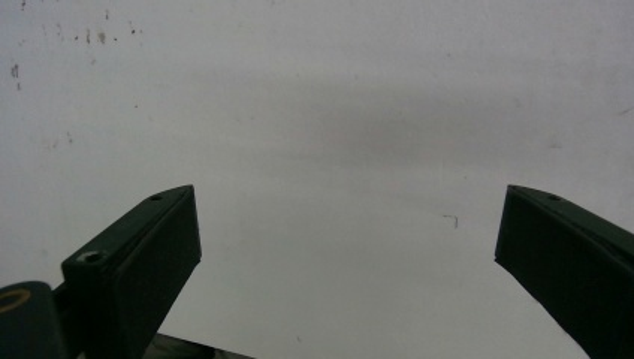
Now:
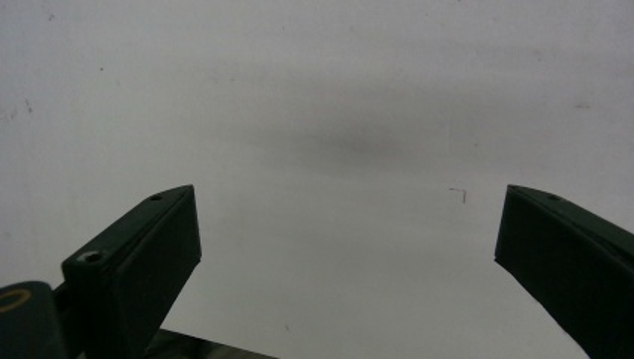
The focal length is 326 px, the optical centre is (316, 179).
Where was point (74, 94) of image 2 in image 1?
[110, 128]
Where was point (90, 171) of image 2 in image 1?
[121, 195]
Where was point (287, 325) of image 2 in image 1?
[297, 335]
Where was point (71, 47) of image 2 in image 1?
[109, 87]
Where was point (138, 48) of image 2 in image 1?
[168, 89]
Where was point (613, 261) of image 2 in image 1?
on the gripper
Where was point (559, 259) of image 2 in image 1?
on the gripper
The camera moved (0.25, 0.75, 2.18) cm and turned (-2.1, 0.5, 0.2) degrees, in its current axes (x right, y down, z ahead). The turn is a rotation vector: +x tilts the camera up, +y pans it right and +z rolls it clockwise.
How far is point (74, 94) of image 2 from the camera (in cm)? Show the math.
In image 1: (110, 128)
Lens distortion: small
With the camera's turn undone = (110, 128) rotated by (2.1, -0.5, -0.2) degrees = (104, 116)
Parallax in x = 104 - 74 = 30 px
Pixels from centre = 104 - 316 = -212 px
Depth = (focal length * move right - pixels from centre * move ahead) / parallax = (326 * 0.25 - (-212) * 2.18) / 30 = (81.5 - (-462.16)) / 30 = 543.66 / 30 = 18.1 cm
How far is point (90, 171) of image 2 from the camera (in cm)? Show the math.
In image 1: (121, 195)
Lens distortion: small
With the camera's turn undone = (121, 195) rotated by (2.1, -0.5, -0.2) degrees = (117, 184)
Parallax in x = 117 - 90 = 27 px
Pixels from centre = 117 - 316 = -199 px
Depth = (focal length * move right - pixels from centre * move ahead) / parallax = (326 * 0.25 - (-199) * 2.18) / 27 = (81.5 - (-433.82)) / 27 = 515.32 / 27 = 19.1 cm
